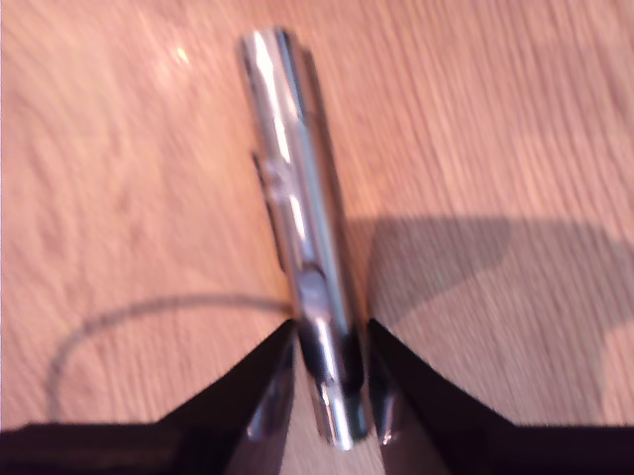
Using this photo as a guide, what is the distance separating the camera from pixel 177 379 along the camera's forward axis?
5.66 inches

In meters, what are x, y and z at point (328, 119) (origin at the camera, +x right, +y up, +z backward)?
(0.002, 0.034, -0.129)

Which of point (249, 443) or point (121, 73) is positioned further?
point (121, 73)

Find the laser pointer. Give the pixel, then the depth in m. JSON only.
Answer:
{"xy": [298, 189], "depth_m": 0.113}

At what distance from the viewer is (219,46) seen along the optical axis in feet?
0.412

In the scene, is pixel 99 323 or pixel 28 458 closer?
pixel 28 458

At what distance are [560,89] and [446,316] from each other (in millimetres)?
74

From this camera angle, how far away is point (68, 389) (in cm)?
14.4

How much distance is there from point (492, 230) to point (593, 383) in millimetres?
61

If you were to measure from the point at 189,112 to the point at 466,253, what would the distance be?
0.300 ft

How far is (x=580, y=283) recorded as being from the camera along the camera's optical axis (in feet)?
0.456

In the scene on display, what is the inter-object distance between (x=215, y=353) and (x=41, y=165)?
0.076 meters

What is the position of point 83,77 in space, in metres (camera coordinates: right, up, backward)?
(-0.067, 0.045, -0.127)

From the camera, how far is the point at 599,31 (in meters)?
0.126

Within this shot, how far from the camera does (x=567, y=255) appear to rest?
137 mm

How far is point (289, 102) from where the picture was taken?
0.111 metres

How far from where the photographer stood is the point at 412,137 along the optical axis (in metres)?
0.130

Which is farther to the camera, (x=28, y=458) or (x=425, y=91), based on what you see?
(x=425, y=91)
